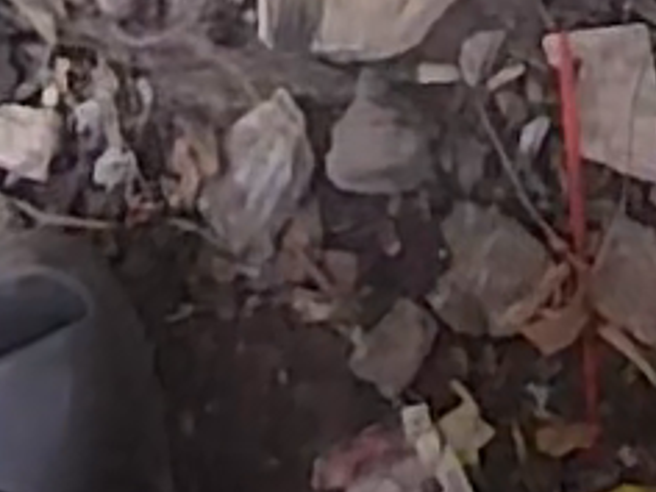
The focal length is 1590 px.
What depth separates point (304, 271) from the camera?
0.86 m

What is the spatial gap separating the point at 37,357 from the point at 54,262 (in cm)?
4.8

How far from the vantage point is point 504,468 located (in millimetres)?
851

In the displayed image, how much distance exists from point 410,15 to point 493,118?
0.253 ft

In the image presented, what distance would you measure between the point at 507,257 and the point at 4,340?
25.9cm

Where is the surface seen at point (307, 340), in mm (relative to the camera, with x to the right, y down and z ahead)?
(-10, 51, 872)

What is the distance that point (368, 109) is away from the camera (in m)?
0.84

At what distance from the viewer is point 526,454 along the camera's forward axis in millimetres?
860

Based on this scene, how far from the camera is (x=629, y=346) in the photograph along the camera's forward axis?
2.818ft

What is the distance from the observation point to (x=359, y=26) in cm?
80.4

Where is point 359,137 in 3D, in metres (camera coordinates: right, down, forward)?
(0.017, -0.057, 0.844)

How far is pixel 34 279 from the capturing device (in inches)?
32.50

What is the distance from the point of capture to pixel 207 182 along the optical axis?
858 millimetres

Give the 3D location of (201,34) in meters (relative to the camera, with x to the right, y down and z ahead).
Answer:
(-0.065, -0.110, 0.833)

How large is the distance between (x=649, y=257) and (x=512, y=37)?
0.14 metres

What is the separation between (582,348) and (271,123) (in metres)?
0.20

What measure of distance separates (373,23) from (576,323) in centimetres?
19.3

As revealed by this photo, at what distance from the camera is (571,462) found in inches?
33.94
